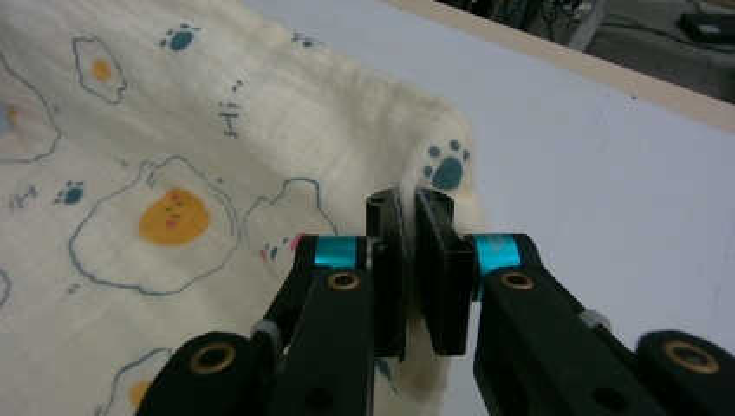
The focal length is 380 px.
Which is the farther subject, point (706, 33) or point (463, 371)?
point (706, 33)

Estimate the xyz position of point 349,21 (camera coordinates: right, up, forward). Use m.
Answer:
(-0.015, 0.157, 0.318)

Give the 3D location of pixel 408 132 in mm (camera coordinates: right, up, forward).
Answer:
(13, 24, 119)

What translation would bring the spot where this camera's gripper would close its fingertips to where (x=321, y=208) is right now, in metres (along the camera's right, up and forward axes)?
(-0.024, 0.006, 0.016)

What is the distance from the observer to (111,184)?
0.196 meters

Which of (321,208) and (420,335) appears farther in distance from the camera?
(321,208)

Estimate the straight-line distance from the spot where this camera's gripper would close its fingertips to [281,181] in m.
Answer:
0.049

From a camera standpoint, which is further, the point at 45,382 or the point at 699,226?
the point at 699,226

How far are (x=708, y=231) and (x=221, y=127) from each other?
237 mm

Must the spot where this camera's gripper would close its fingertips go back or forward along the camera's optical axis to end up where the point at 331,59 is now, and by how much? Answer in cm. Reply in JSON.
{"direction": "forward", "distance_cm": 2.3}

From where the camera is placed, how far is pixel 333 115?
0.132 m

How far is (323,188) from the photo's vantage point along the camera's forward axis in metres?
0.126

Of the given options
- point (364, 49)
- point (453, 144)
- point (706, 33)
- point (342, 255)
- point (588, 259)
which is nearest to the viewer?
point (342, 255)

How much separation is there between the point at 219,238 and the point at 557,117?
0.705 ft

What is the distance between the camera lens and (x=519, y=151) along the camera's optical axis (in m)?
0.222

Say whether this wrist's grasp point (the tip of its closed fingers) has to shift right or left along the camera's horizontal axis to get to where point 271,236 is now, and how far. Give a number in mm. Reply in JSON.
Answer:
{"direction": "left", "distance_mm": 47}

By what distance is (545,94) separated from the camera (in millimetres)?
257

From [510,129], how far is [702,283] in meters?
0.123

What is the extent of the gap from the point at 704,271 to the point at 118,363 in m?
0.258

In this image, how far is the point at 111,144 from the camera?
20.0 centimetres

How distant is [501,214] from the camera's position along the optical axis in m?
0.193

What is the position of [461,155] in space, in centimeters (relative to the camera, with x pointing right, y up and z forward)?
(2.9, 1.6, 11.6)

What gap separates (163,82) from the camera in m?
0.162

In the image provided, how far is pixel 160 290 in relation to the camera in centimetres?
16.4

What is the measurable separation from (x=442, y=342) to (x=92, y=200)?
196mm

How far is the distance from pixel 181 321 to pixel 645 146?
269mm

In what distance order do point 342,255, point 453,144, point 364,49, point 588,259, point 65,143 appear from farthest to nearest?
1. point 364,49
2. point 65,143
3. point 588,259
4. point 453,144
5. point 342,255
